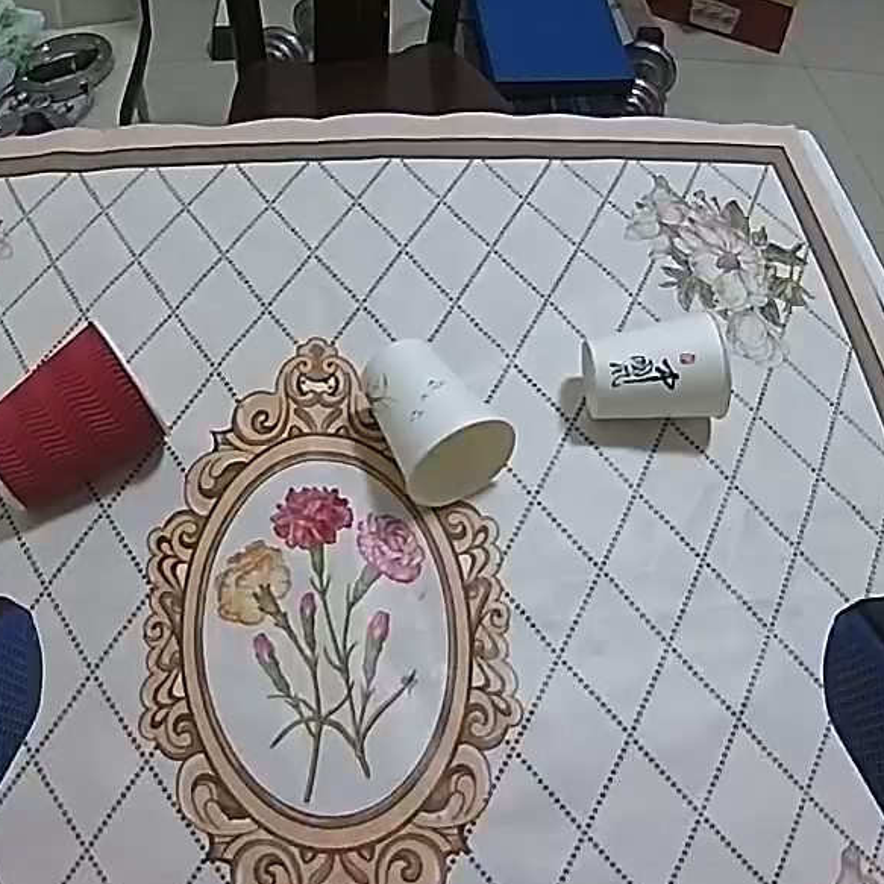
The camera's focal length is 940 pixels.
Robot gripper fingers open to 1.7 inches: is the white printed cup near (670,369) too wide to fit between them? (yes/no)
yes
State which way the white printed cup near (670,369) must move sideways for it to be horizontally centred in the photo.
left
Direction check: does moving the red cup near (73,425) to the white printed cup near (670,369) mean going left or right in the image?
right
